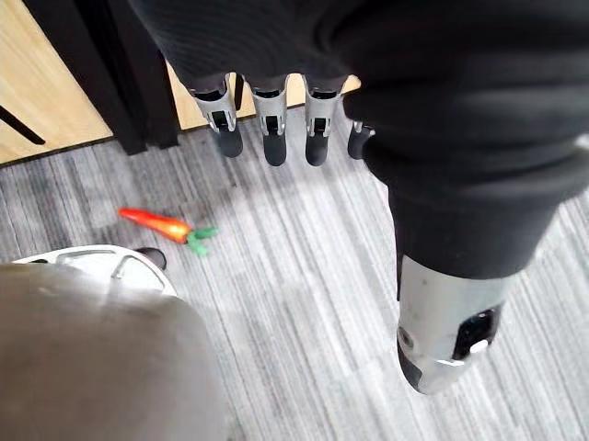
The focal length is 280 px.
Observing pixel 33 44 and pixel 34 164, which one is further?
pixel 34 164

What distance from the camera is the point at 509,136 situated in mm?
49

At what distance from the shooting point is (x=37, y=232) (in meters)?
0.54

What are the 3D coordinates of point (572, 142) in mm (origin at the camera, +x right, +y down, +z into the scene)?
(50, -16, 51)

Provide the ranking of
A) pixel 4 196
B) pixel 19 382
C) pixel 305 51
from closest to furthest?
pixel 305 51, pixel 19 382, pixel 4 196

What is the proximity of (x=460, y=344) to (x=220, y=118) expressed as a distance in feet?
0.45

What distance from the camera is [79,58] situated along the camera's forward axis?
34.4cm

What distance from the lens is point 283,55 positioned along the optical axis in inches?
2.81

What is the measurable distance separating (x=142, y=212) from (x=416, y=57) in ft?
2.14

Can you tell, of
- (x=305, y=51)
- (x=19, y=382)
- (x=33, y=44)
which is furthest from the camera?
(x=33, y=44)

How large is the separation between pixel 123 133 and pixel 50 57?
19.5 centimetres

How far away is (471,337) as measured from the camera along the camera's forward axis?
0.272 feet

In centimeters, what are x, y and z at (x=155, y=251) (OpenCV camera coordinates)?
(-30.5, 4.6, 58.2)

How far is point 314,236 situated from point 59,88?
0.52 meters

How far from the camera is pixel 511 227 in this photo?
6.1cm

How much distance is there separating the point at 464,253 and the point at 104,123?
2.019 ft

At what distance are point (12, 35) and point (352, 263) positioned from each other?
666 mm

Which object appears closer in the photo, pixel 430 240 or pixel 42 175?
pixel 430 240

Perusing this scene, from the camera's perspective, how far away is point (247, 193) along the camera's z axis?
0.66 metres

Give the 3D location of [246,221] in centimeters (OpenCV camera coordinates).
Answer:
(-13.1, -1.7, 64.9)

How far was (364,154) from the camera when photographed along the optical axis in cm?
7.6

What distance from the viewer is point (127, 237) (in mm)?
585

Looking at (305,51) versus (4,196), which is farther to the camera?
(4,196)
